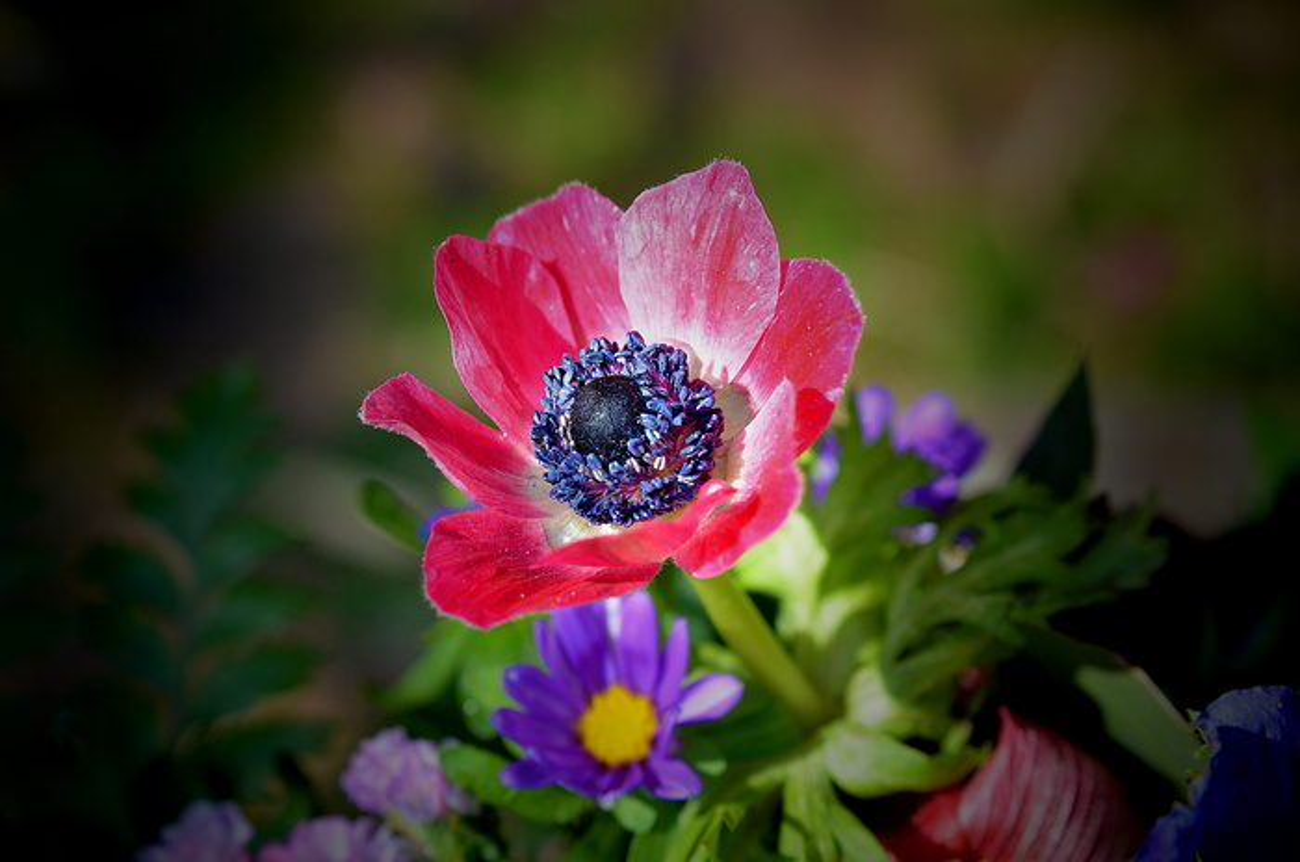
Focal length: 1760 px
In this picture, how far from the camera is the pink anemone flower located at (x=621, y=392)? around 243 millimeters
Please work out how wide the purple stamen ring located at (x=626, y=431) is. around 27 millimeters
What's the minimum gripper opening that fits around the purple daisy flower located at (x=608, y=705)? around 34 millimeters
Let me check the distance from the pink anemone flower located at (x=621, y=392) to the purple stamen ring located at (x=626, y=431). around 5 millimeters
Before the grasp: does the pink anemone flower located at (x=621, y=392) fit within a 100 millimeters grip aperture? yes
